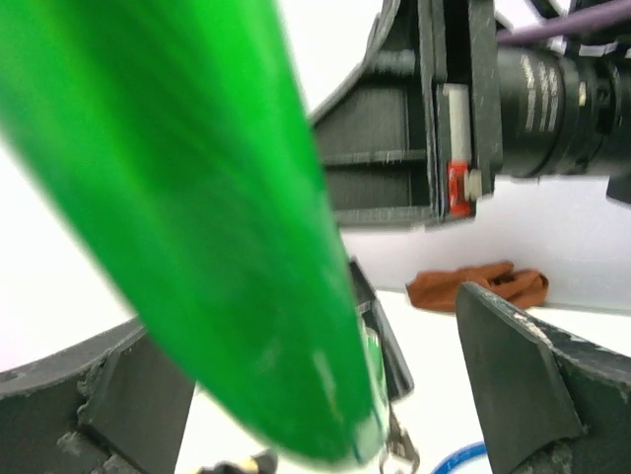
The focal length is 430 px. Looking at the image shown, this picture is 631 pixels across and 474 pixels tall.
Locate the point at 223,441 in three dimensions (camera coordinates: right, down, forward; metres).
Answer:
(-0.124, 0.278, 0.584)

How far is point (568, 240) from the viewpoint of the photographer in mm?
656

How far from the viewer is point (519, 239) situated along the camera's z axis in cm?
70.6

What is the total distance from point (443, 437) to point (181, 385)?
0.44m

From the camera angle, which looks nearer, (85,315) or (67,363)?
(67,363)

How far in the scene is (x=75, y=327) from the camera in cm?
60.0

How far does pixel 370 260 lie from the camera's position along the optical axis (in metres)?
0.94

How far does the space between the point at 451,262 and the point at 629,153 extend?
25.63 inches

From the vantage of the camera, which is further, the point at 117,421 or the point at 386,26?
the point at 386,26

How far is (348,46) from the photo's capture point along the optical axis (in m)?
0.75

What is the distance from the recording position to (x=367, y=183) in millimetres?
165

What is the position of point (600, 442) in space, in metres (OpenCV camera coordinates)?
(0.046, 0.033, 0.065)

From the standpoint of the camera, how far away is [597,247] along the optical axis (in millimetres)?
633

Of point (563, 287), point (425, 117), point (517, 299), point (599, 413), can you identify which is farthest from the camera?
point (563, 287)

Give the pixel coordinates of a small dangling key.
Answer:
[396, 449]

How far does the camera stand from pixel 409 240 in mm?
851

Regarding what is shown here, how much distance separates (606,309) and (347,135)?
2.185ft

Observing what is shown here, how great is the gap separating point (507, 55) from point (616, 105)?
0.05m
